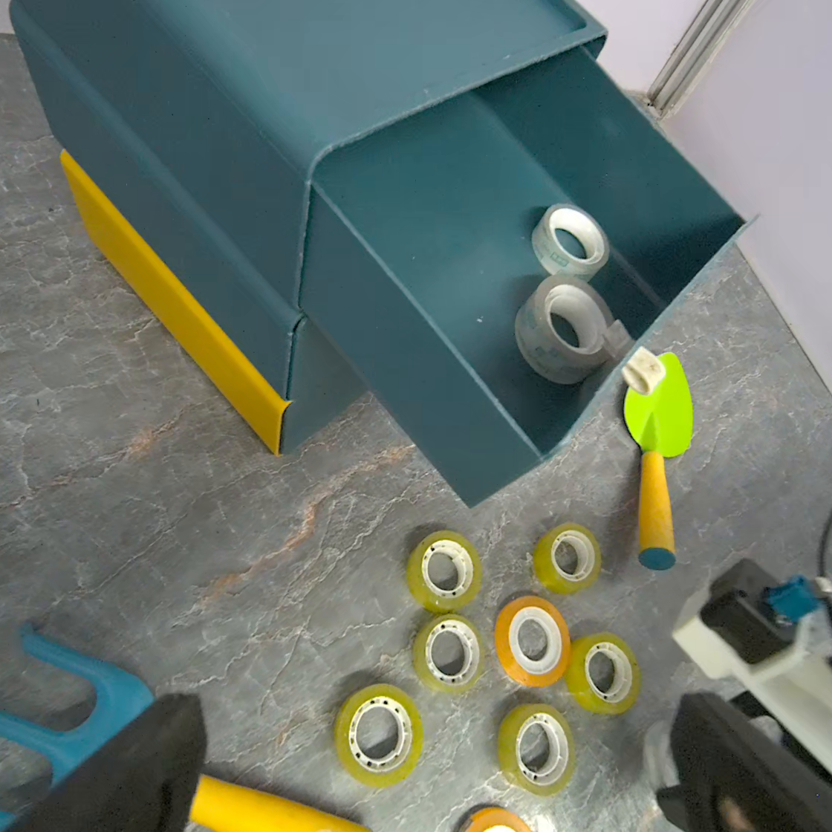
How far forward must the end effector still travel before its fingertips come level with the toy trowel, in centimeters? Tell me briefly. Roughly 35.7 centimetres.
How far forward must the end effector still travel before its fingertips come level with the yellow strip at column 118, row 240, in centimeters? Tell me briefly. Roughly 26.1 centimetres.
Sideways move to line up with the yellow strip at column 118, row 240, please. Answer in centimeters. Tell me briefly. 19.0 centimetres left.
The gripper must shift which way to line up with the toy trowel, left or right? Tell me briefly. Right, I think.
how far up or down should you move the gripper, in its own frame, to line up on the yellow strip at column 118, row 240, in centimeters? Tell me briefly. 5.0 centimetres up relative to the gripper axis.
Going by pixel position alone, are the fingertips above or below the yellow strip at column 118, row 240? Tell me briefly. In the image, the fingertips are below the yellow strip at column 118, row 240.
